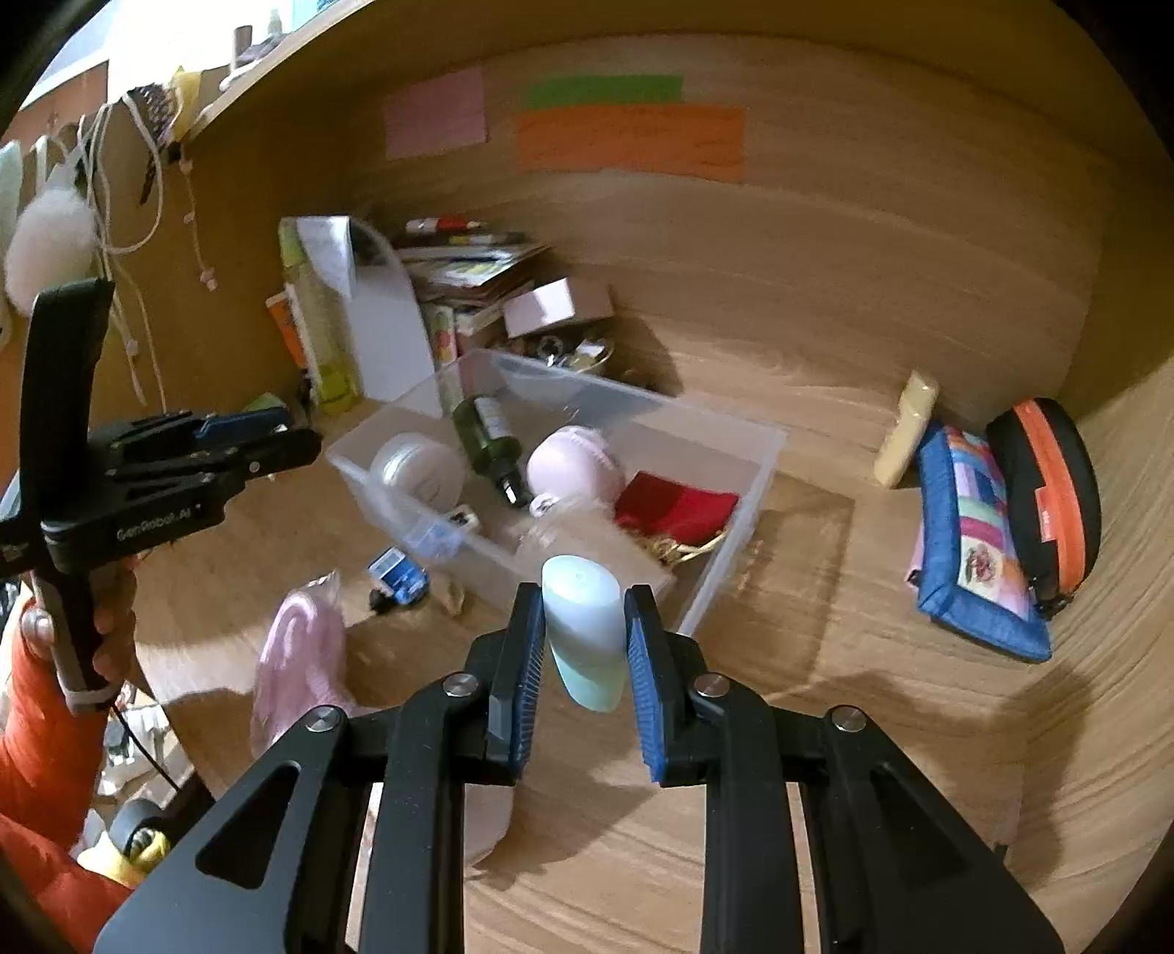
How wide is the green bottle at (491, 445) from the gripper's point of view? -> 38 millimetres
the green bottle at (491, 445) or the pink round gadget nearer to camera -> The pink round gadget
Give the 3D distance separating the green bottle at (491, 445) and the pink round gadget at (572, 461). -> 76 millimetres
